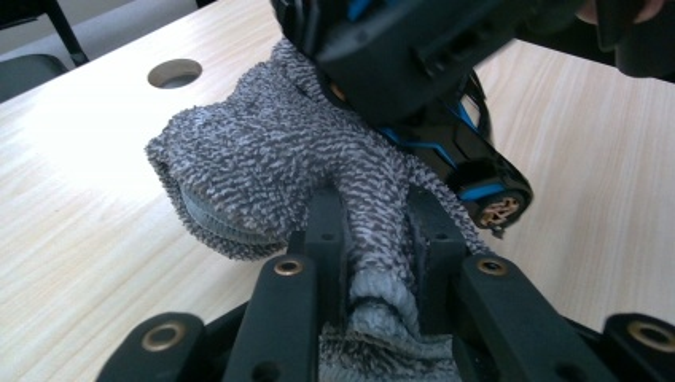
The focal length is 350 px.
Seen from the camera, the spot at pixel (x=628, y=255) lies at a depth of 21.0cm.
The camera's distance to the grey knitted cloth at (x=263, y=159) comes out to 8.7cm.
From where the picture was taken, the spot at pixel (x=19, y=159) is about 25.3cm away.
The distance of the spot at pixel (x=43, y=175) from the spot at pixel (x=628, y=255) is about 39.2cm.
